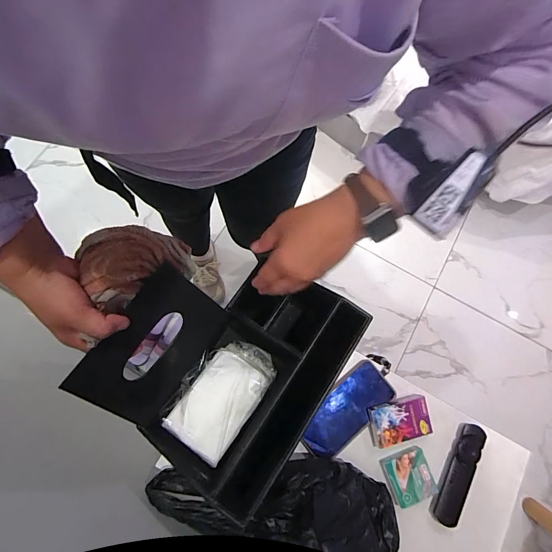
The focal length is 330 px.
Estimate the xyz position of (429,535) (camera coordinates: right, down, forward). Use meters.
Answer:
(0.227, 0.384, 0.489)

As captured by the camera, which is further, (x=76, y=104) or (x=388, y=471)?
(x=388, y=471)

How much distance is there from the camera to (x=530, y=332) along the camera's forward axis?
1.188 metres

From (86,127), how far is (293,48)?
138 millimetres

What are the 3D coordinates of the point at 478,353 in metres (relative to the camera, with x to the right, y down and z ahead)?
(0.735, 0.280, 1.200)

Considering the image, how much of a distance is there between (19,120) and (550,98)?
1.247ft

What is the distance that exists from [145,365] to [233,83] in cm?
32.5

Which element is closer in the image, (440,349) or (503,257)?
(440,349)

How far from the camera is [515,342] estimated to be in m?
1.202

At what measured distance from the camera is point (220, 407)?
0.438 meters

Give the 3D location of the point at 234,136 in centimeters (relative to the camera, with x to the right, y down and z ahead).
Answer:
(-3.2, -10.7, 25.5)

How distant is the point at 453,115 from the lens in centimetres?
27.6

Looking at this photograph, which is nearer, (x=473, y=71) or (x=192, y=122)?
(x=192, y=122)

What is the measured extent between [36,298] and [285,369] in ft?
1.129

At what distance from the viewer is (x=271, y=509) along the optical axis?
39.8cm

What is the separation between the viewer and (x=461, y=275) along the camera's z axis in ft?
4.147

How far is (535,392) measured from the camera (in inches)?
44.75

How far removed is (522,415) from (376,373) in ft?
3.108

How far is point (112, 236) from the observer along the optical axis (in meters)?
0.371

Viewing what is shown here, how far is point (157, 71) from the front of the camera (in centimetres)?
18.1

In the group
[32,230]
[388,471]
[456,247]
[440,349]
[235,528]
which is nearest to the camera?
[32,230]

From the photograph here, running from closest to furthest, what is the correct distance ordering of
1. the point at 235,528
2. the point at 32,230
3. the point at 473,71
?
the point at 473,71 < the point at 32,230 < the point at 235,528

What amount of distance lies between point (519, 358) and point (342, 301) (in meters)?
1.128
